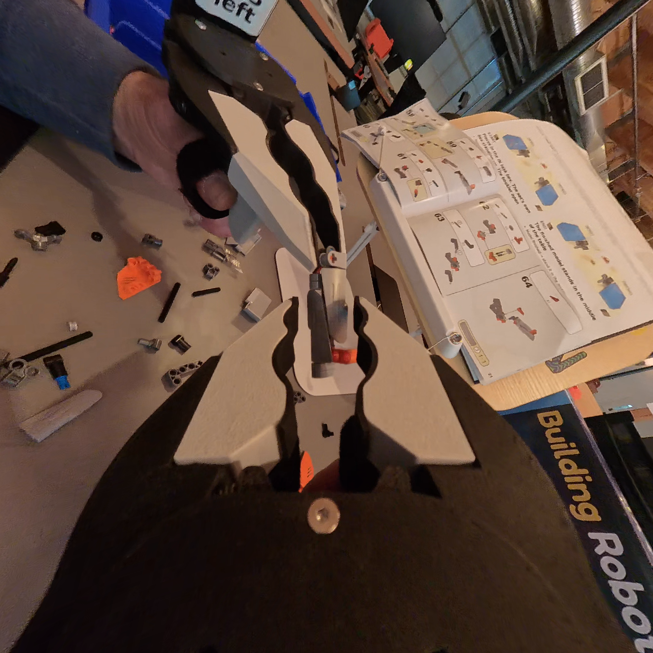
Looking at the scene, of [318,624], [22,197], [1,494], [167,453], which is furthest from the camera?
[22,197]

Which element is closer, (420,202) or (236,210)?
(236,210)

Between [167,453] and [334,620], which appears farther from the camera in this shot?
[167,453]

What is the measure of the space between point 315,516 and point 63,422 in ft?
0.676

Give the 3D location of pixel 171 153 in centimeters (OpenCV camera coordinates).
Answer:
(-10.1, -11.3, 17.9)

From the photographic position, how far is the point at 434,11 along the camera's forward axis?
4440 millimetres

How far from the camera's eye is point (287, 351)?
0.102 meters

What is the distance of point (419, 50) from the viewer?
4.722 meters

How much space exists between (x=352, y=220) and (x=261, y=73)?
511mm

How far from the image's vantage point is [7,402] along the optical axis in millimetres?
165

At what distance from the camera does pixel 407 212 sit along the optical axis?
29.3 centimetres

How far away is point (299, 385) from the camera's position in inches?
13.01

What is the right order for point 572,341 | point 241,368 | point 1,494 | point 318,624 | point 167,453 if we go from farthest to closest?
1. point 572,341
2. point 1,494
3. point 241,368
4. point 167,453
5. point 318,624

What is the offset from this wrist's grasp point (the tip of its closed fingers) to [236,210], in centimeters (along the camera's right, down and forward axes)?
(-5.5, -5.6, 1.4)

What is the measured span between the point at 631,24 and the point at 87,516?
235.79 inches

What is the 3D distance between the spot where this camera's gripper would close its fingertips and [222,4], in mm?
176

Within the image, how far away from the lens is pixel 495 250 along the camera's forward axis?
289mm

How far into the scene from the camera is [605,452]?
2.885ft

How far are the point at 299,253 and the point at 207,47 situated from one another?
12.4 cm

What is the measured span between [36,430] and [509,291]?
389 mm

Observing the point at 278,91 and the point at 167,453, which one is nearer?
the point at 167,453

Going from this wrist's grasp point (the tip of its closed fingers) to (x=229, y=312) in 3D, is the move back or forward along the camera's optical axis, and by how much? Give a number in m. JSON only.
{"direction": "forward", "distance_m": 0.151}

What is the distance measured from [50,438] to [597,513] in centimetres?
40.6

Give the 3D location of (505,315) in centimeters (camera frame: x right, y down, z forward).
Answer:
(17.7, -1.1, 27.0)

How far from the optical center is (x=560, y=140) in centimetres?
35.1

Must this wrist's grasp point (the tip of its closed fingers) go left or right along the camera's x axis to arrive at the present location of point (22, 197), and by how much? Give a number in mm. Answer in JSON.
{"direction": "left", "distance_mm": 235}

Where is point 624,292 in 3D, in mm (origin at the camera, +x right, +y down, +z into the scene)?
(311, -35, 286)
